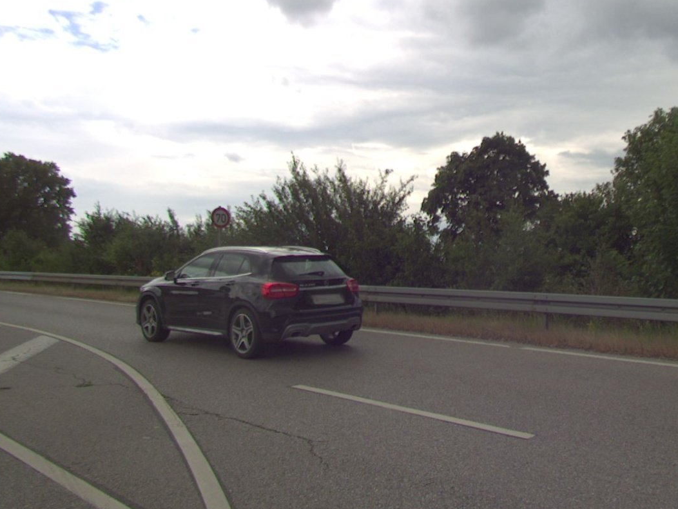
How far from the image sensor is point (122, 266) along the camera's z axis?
25.1 metres

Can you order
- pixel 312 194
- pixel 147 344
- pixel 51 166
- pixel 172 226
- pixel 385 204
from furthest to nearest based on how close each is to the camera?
pixel 51 166
pixel 172 226
pixel 385 204
pixel 312 194
pixel 147 344

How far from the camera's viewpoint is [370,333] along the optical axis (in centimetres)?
742

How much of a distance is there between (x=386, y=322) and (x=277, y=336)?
59.9 inches

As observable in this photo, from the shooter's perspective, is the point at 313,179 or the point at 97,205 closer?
the point at 313,179

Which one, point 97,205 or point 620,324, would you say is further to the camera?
point 97,205

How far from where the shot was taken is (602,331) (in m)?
9.57

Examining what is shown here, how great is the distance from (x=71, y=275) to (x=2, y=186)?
27428 millimetres

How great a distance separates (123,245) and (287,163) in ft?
33.5

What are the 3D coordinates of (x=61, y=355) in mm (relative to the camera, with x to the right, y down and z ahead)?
(-3896, 1392, 9828)

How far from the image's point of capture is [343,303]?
7397 millimetres

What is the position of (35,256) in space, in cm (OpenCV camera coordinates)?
(-1520, 8, 3509)

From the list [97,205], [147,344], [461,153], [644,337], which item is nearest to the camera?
[644,337]

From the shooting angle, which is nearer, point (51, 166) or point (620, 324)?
point (620, 324)

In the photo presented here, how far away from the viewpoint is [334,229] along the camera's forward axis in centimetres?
1781

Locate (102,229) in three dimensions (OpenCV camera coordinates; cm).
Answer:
(-958, -103, 2809)

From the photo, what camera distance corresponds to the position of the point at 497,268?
14.1 m

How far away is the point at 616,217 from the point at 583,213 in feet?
6.14

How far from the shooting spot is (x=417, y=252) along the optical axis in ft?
48.5

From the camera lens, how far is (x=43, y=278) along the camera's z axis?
2751 centimetres

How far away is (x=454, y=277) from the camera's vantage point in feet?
46.5

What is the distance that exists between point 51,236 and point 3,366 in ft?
143

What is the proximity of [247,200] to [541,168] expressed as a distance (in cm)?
2617
